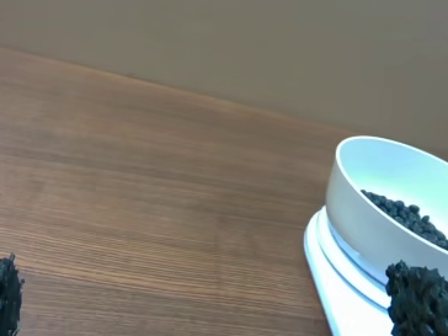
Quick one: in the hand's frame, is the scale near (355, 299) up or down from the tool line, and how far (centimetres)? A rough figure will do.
From the hand camera's perspective, the scale is offset from the gripper centerline by 17 centimeters down.
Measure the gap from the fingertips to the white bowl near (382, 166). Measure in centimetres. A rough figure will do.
The white bowl sits 35 centimeters from the gripper's fingertips.
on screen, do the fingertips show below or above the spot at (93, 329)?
The fingertips appear above the spot at (93, 329) in the shot.
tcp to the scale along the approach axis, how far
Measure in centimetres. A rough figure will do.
The forward offset of the scale from the gripper's fingertips along the approach axis is 15 centimeters.
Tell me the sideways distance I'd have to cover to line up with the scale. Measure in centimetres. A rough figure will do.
Lining my fingers up with the scale takes a sideways move of 11 centimeters to the right.
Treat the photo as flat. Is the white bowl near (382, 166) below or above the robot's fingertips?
In the photo, the white bowl near (382, 166) is above the robot's fingertips.
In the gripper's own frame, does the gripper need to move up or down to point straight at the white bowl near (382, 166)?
In gripper coordinates, pointing straight at the white bowl near (382, 166) requires the gripper to move down.
